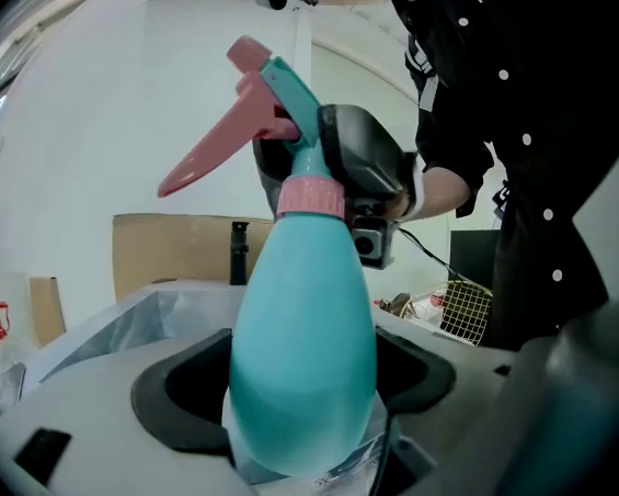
Query: From this vantage point, how far off is the spot at (x=183, y=292) in cm? Leave out the unit.
Result: 33.4
Query: From this vantage point, how far off is the spot at (x=321, y=337) in cm? Leave out the unit.
Result: 5.2
Query: From this vantage point, how far off is the teal spray bottle at (x=301, y=330) in cm? Leave out the unit.
Result: 5.2
Query: From this vantage point, how far off is the pink collar at (x=310, y=198) in cm? Leave out the unit.
Result: 7.1
Query: From this vantage point, how far off is the spot at (x=245, y=252) in cm? Leave out the unit.
Result: 43.8
Query: From this vantage point, how far off is the spot at (x=425, y=310) in cm? Leave out the unit.
Result: 116.8
Query: Verify: the spot at (x=378, y=303) has smaller depth from the camera than the spot at (x=190, y=114). Yes or no?
Result: no
